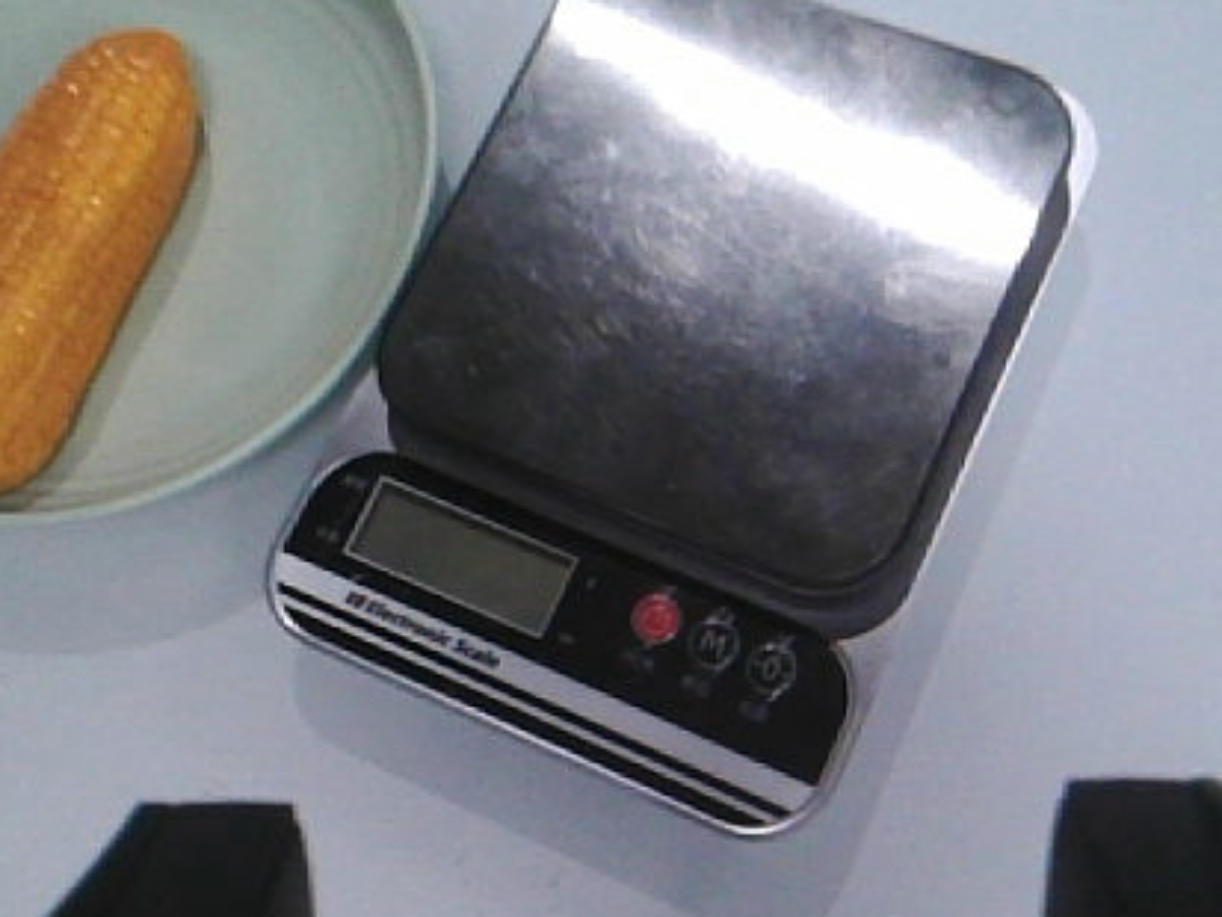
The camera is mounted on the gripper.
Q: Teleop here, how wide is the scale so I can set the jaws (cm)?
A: I'd say 14.0 cm.
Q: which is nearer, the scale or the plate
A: The closer one is the scale.
